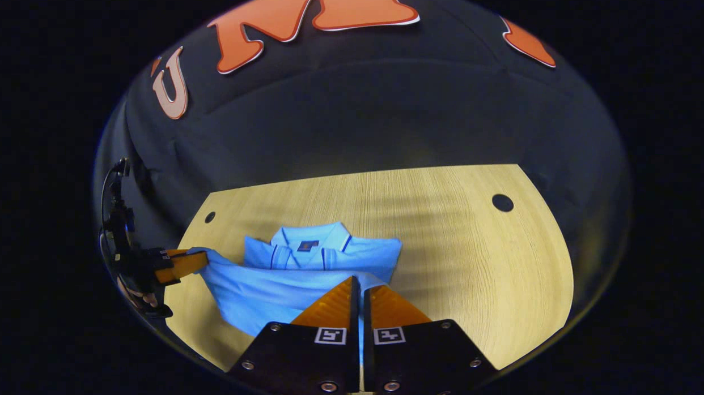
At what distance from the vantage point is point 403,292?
0.220 metres

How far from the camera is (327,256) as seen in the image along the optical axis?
0.916 feet

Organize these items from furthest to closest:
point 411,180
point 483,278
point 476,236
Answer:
point 411,180, point 476,236, point 483,278

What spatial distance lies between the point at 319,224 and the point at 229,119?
1.123 feet

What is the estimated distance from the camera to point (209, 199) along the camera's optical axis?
21.70 inches

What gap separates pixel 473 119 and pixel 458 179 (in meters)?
0.161

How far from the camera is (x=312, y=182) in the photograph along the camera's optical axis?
0.464 meters

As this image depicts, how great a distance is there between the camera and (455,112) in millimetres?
247

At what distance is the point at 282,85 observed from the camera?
24.2 centimetres

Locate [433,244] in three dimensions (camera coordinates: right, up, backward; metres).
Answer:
(0.133, -0.087, -0.267)

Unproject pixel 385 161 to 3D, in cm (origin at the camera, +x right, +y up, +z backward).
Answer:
(7.3, 9.0, -39.0)

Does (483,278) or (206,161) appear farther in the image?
(206,161)

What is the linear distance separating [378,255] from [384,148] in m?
0.236

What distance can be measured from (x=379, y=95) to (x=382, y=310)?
313 millimetres

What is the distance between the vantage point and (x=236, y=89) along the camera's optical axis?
23.8 cm

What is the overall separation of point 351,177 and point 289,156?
0.160 metres

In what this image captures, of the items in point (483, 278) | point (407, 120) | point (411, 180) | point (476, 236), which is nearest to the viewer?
point (483, 278)

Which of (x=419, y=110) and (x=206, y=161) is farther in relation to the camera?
(x=206, y=161)

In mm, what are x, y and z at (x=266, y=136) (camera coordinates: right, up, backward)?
(-189, 153, -350)

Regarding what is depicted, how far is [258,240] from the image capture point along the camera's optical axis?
1.164 feet

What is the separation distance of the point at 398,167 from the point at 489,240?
0.265 meters

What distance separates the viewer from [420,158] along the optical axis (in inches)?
14.61

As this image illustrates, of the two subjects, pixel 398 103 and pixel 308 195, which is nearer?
pixel 398 103
